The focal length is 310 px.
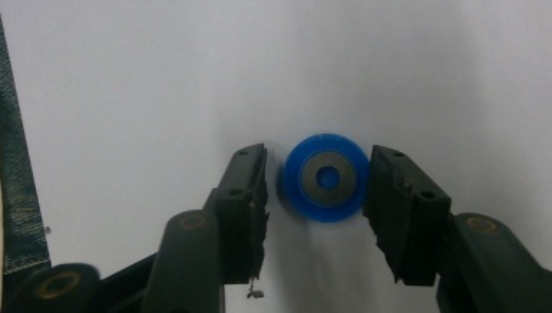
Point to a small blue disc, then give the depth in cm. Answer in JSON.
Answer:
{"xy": [326, 178], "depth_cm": 10.5}

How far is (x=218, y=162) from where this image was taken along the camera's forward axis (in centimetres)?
11.3

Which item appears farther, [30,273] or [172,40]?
[30,273]

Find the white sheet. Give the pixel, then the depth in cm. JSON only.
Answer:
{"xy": [412, 69], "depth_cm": 11.0}

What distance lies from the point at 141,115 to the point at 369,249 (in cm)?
9.5

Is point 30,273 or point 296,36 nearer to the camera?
point 296,36

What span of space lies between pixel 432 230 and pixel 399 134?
50 millimetres

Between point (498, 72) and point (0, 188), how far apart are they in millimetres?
246

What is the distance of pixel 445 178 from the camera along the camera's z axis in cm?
10.9

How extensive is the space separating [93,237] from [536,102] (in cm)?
16.7

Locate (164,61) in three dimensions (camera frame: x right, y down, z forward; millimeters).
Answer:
(-40, -35, 114)

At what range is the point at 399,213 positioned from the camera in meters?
0.072

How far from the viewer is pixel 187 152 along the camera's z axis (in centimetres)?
11.3

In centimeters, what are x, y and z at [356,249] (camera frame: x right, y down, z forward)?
(2.9, 3.3, 11.1)

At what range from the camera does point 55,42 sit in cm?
11.6

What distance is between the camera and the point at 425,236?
0.068 m

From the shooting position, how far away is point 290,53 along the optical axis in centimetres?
11.2

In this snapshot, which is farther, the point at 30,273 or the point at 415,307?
the point at 30,273

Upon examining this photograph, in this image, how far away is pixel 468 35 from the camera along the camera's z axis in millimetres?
109
